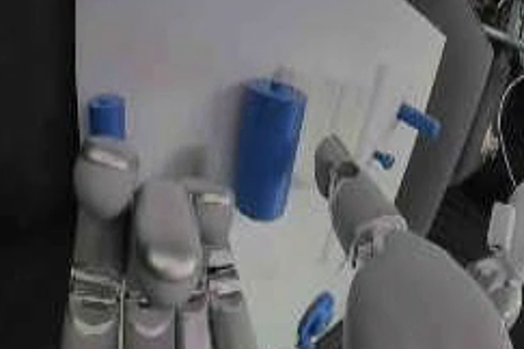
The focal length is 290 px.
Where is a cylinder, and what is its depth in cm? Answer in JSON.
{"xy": [272, 149], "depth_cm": 14.6}
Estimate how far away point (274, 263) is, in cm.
24.8
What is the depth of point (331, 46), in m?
0.182
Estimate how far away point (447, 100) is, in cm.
38.8
